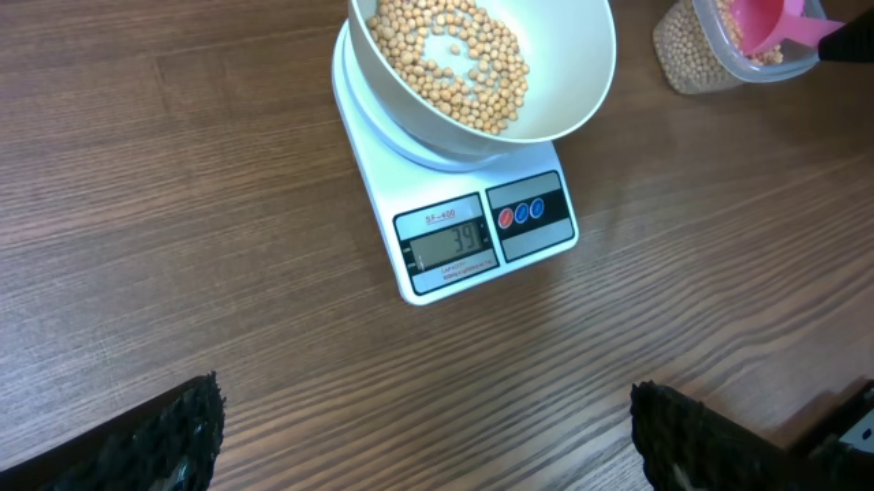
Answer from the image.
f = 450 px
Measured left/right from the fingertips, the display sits 1.2 centimeters to the right.
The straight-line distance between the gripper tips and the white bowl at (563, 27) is 29.0 centimeters.
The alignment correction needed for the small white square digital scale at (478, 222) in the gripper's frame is 2.8 centimeters to the right and 4.9 centimeters down.
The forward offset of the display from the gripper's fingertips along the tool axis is 20.3 centimeters.
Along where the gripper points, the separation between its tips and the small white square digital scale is 21.5 centimeters.
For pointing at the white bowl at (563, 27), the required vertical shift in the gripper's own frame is up.
